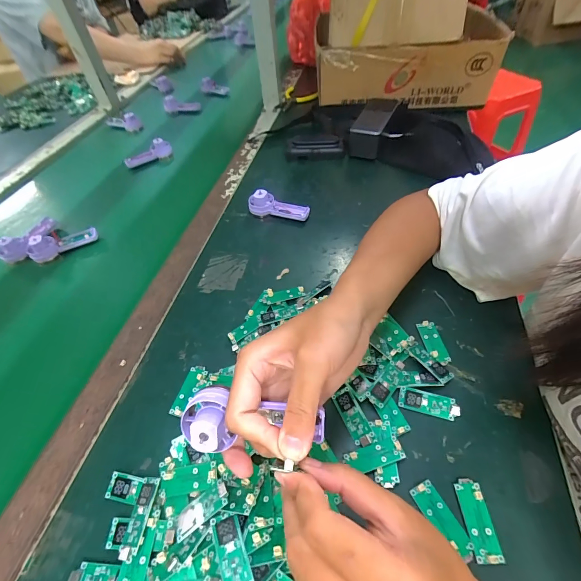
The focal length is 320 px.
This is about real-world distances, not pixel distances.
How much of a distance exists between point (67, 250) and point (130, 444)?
0.327 metres

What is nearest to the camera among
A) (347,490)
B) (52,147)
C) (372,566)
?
(372,566)

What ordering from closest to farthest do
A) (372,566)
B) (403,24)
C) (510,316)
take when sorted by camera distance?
(372,566) → (510,316) → (403,24)

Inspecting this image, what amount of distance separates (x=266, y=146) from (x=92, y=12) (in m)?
1.044

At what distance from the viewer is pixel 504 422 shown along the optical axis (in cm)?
28.1

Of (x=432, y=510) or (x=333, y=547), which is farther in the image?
(x=432, y=510)

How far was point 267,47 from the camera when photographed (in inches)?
23.36

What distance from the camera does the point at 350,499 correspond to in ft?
0.571

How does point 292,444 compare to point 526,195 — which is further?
point 526,195

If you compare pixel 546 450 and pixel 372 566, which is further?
pixel 546 450

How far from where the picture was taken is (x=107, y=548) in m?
0.238

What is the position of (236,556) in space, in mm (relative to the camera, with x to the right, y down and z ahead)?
(-37, 182, 217)

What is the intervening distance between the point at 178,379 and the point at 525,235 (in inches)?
13.69

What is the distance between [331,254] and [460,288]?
0.160 m

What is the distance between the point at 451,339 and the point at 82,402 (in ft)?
1.257

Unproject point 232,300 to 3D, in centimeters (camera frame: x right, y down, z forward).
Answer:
(-7.1, 1.2, 38.5)

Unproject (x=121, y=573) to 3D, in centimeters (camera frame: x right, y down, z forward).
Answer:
(-12.1, 20.1, 22.6)

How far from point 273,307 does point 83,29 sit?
2.521 ft

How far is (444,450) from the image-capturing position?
0.271 m

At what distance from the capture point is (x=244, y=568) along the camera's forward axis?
21.2 centimetres

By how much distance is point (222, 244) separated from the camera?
1.467 ft

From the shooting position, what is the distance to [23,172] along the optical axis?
61.2 cm

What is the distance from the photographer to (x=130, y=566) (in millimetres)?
227
